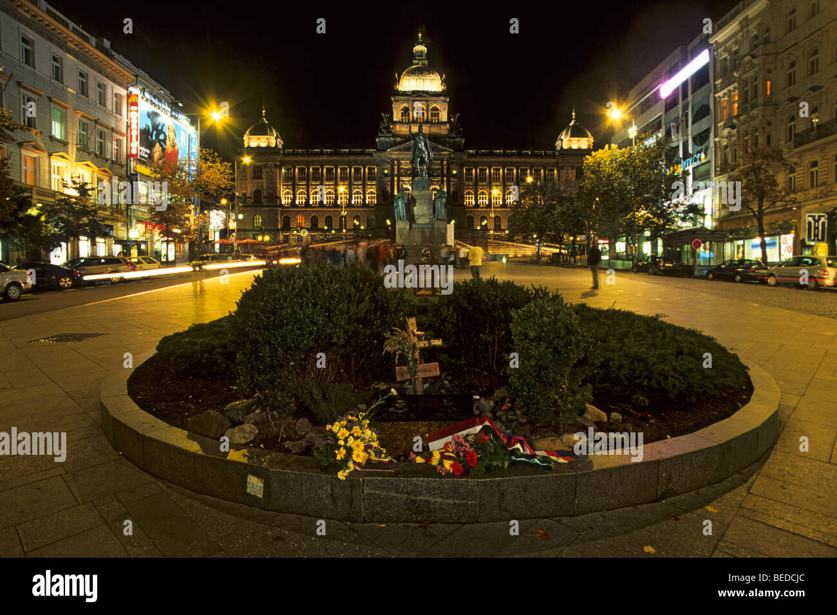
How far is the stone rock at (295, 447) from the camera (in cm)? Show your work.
Opposite edges: (284, 446), (310, 445)
Real span ≈ 18.9 cm
Span in the image = √((310 − 284)² + (446 − 445)²) = 26 px
Focal length ≈ 530 px
Distance from the camera = focal length × real span / span in the image = 530 × 18.9 / 26 = 385.3 cm
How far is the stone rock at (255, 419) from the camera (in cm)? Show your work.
Opposite edges: (244, 418), (267, 418)
Real span ≈ 20.2 cm
Span in the image = 267 − 244 = 23 px
Distance from the camera = focal length × real span / span in the image = 530 × 20.2 / 23 = 465.5 cm
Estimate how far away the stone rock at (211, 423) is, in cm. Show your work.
Opposite edges: (190, 417), (228, 429)
Real span ≈ 31.5 cm
Span in the image = √((228 − 190)² + (429 − 417)²) = 40 px
Distance from the camera = focal length × real span / span in the image = 530 × 31.5 / 40 = 417.4 cm
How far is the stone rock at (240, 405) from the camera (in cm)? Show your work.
Opposite edges: (223, 409), (255, 404)
Real span ≈ 28.9 cm
Span in the image = √((255 − 223)² + (409 − 404)²) = 32 px
Distance from the camera = focal length × real span / span in the image = 530 × 28.9 / 32 = 478.7 cm
